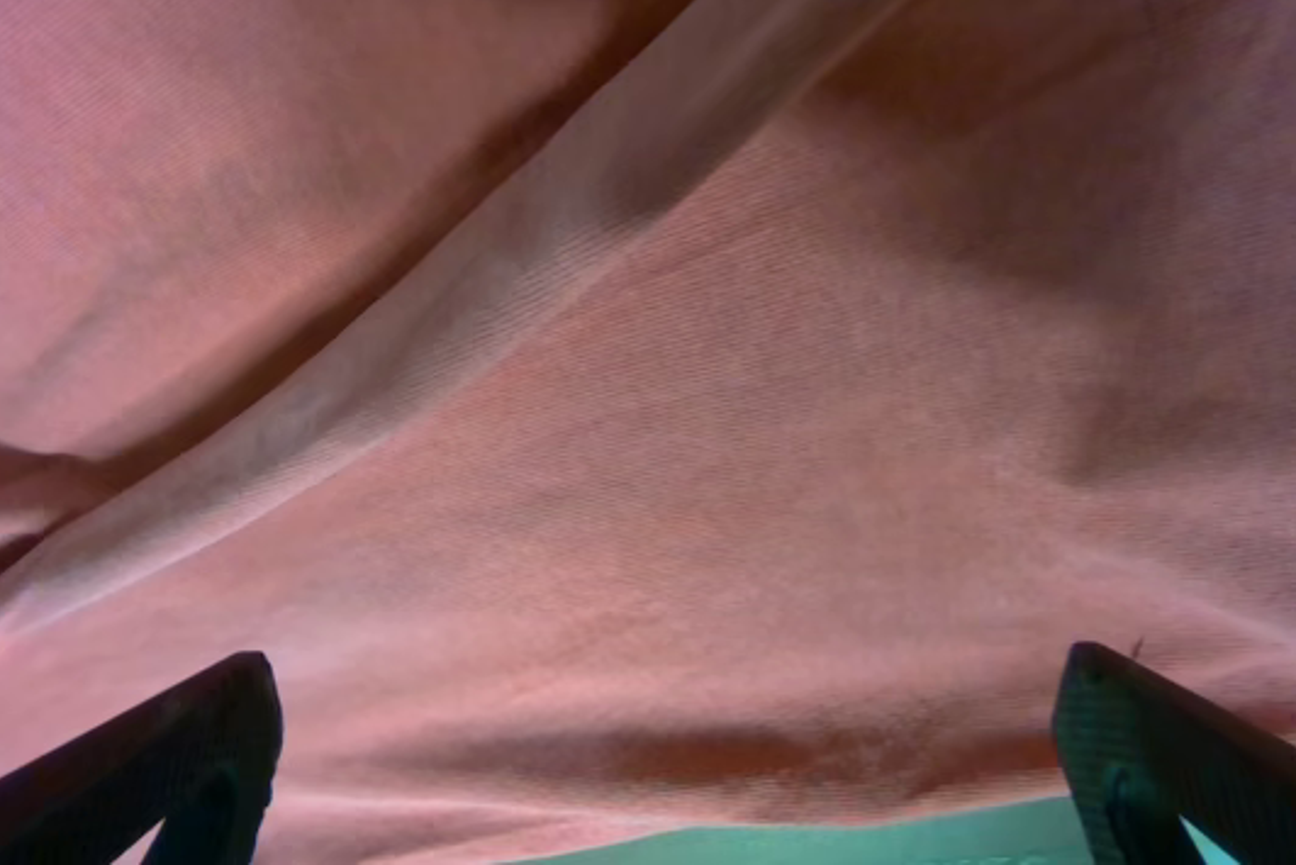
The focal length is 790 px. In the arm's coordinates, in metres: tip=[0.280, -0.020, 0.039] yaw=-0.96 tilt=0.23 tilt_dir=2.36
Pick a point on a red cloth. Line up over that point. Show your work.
Red cloth: at (693, 451)
Spot straight below the gripper: (727, 489)
Gap right in the picture ≈ -0.006 m
Gap up in the picture ≈ 0.007 m
Picture right, in the arm's axes = (cos(yaw), sin(yaw)) = (cos(-0.96), sin(-0.96)) = (0.574, -0.819)
Picture up, in the arm's axes = (-sin(yaw), cos(yaw)) = (0.819, 0.574)
Move = gap right × picture right + gap up × picture up = -0.006 × (0.574, -0.819) + 0.007 × (0.819, 0.574) = (0.002, 0.009) m
New position = tip + move = (0.280, -0.020) + (0.002, 0.009) = (0.282, -0.011) m
Distance to move = √(0.002² + 0.009²) = 0.009 m
Lined up to begin with (within 0.02 m)? 0.009 < 0.02, so yes
